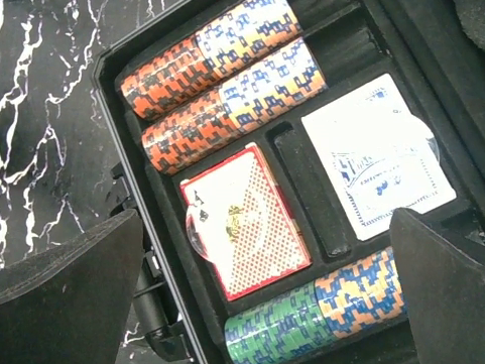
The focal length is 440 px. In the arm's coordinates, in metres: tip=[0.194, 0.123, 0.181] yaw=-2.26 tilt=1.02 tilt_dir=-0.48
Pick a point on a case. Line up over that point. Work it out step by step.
Case: pixel (392, 33)
Where the gripper would land: (340, 212)
Gap right in the picture ≈ 0.040 m
Gap up in the picture ≈ 0.111 m
Picture right, in the arm's axes = (cos(yaw), sin(yaw)) = (cos(-2.26), sin(-2.26)) = (-0.636, -0.772)
Picture up, in the arm's axes = (-sin(yaw), cos(yaw)) = (0.772, -0.636)
Move = gap right × picture right + gap up × picture up = 0.040 × (-0.636, -0.772) + 0.111 × (0.772, -0.636) = (0.060, -0.101) m
Goal = tip + move = (0.194, 0.123) + (0.060, -0.101) = (0.254, 0.022) m
Distance to move = √(0.060² + (-0.101)²) = 0.117 m
Lined up to begin with (within 0.02 m)? 0.117 ≥ 0.02, so no
